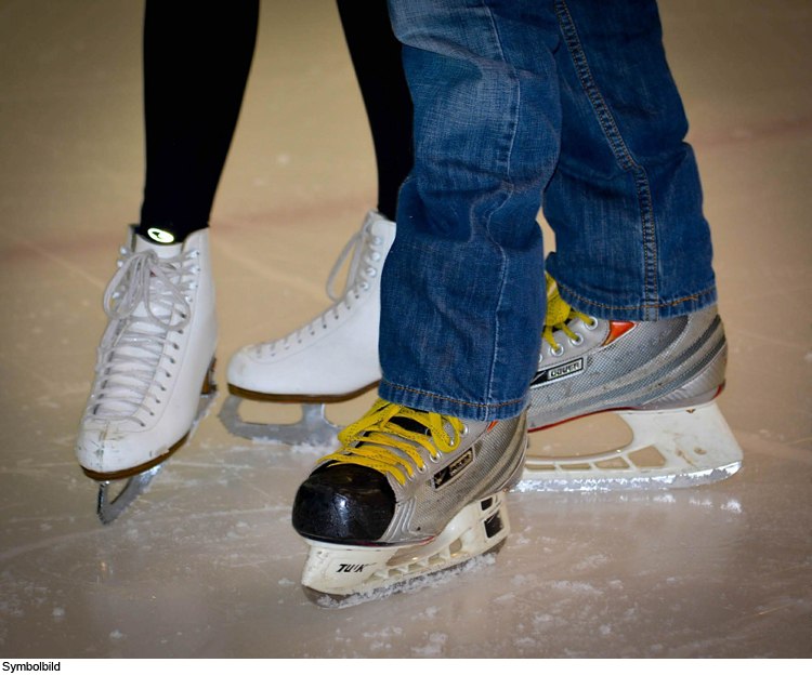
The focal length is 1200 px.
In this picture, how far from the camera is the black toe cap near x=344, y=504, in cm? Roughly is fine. 109 centimeters.
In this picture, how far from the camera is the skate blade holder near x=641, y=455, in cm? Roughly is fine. 138 centimeters.
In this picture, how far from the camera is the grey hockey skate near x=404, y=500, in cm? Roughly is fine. 112 centimeters.
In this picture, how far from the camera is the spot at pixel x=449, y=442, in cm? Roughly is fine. 116 centimeters.
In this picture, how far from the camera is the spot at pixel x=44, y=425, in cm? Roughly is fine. 149 centimeters.
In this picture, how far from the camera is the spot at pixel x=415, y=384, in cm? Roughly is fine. 115 centimeters.
